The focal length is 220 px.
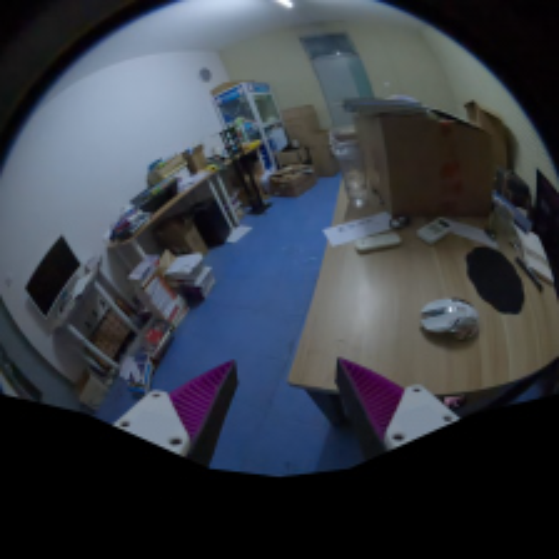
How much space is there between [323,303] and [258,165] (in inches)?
117.17

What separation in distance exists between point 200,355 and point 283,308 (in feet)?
2.04

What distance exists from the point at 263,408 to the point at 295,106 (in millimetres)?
4000

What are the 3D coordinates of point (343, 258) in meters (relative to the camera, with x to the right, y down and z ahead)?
(0.151, -0.049, 0.506)

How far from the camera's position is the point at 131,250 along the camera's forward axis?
1.72 metres

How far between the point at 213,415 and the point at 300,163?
10.626 ft

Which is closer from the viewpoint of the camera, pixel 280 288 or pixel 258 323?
pixel 258 323

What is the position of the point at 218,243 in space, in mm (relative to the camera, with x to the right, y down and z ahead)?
(-661, -382, 2260)

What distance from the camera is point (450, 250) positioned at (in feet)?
1.34

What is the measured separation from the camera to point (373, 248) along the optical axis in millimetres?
487

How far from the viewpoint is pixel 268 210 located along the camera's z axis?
2.54 metres

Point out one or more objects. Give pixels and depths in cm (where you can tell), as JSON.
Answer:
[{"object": "brown cardboard box", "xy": [430, 155], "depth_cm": 39.6}, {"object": "wooden desk", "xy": [375, 313], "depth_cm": 37.3}, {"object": "monitor", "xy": [53, 270]}]

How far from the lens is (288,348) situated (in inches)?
45.93

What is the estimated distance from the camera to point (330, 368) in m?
0.33

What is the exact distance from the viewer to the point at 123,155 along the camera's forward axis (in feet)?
4.89

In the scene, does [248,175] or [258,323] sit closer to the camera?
[258,323]

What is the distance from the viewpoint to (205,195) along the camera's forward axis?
2.52 meters

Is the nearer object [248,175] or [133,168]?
[133,168]
